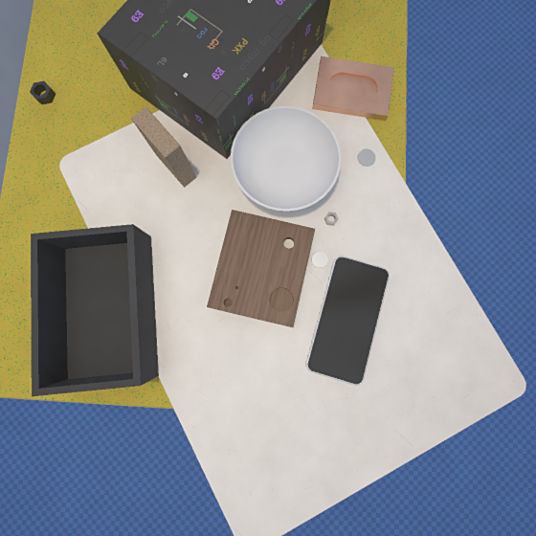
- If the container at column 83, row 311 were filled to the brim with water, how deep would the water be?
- 2.3 inches.
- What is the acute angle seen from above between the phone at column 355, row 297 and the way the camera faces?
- 15 degrees.
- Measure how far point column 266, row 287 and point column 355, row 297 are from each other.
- 4.6 inches.
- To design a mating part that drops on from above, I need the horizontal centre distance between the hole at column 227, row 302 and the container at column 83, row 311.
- 6.2 inches.
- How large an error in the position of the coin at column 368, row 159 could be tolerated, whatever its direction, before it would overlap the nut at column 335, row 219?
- 3.2 inches.
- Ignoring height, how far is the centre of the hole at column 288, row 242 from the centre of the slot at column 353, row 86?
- 9.5 inches.
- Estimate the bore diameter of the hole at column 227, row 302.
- 0.4 inches.
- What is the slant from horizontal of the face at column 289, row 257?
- 0 degrees.
